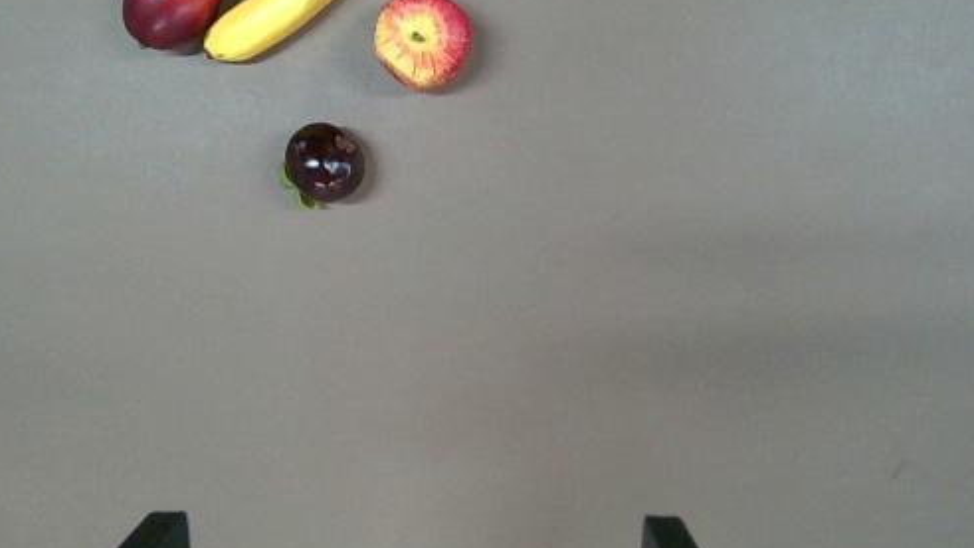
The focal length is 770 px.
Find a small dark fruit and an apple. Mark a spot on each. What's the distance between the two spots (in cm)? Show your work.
Small dark fruit: pixel (323, 167), depth ~ 56.6 cm
Apple: pixel (424, 28), depth ~ 53.7 cm
Gap across the image ~ 12.0 cm
Depth gap = 56.6 - 53.7 = 2.9 cm
Total distance = sqrt(gap across the image**2 + depth gap**2) = sqrt(12.0**2 + 2.9**2) = 12.3 cm
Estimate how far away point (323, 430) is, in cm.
65.2
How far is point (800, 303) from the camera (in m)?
0.617
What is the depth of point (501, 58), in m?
0.600
